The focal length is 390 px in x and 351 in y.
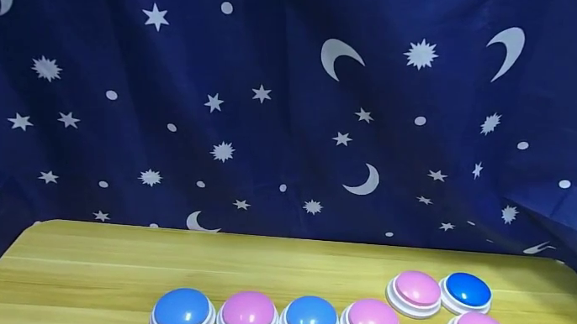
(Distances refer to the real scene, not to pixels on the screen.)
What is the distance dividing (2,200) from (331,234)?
0.530 meters

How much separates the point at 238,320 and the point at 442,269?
0.377m

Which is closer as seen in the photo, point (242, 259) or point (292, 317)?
point (292, 317)

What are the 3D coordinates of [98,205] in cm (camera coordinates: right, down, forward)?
(-32.1, 8.4, 66.3)

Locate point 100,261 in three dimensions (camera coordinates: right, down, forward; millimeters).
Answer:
(-291, 172, 593)

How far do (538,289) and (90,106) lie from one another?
784 millimetres

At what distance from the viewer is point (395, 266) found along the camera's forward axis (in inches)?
26.11

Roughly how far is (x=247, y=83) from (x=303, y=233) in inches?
12.70

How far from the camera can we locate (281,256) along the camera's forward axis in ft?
2.140

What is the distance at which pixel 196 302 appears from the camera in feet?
1.709

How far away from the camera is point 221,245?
25.74 inches

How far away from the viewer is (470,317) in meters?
0.542

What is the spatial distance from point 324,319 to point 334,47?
0.400 metres

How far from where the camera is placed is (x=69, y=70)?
52.2 cm

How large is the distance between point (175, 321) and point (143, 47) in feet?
1.266

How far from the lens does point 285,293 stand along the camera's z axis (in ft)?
1.882

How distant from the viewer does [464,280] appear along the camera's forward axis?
60.5 cm

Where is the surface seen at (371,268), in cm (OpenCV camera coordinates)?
(14.6, 20.7, 65.5)

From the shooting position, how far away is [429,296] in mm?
584
